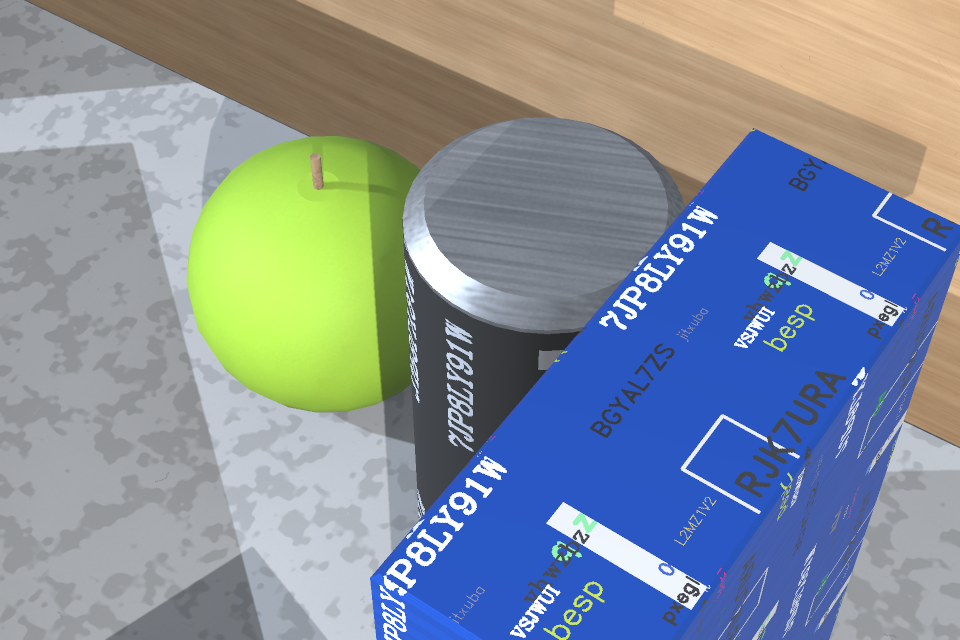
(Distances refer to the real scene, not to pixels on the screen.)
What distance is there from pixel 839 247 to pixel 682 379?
34 mm

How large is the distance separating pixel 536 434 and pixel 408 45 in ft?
2.747

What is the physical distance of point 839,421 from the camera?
0.228 meters

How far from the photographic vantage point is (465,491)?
21.6 centimetres

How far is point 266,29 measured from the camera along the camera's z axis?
1109 millimetres

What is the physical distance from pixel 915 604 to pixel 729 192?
7.75 inches

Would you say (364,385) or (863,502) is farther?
(364,385)

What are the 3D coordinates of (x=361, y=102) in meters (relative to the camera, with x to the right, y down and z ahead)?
(-0.077, -0.142, 1.105)

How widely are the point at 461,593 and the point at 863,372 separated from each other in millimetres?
64

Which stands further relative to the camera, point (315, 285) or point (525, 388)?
point (315, 285)

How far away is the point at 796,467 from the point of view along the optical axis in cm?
21.9

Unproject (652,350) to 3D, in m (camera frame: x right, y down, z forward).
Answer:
(0.023, 0.004, 0.230)

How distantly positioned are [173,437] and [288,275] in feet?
0.226

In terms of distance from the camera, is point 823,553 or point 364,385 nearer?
point 823,553

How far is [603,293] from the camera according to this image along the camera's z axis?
0.299 meters

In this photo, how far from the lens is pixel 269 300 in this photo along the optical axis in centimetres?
40.0

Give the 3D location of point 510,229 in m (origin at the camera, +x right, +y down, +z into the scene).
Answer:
(0.006, -0.016, 0.307)

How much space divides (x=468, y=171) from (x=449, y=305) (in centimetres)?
2.9

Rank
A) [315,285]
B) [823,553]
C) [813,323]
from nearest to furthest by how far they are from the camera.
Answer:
[813,323] → [823,553] → [315,285]

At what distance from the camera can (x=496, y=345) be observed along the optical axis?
0.997 ft

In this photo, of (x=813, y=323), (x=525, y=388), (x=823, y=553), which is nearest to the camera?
(x=813, y=323)

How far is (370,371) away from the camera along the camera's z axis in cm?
41.0

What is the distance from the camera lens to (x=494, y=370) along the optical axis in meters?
0.310
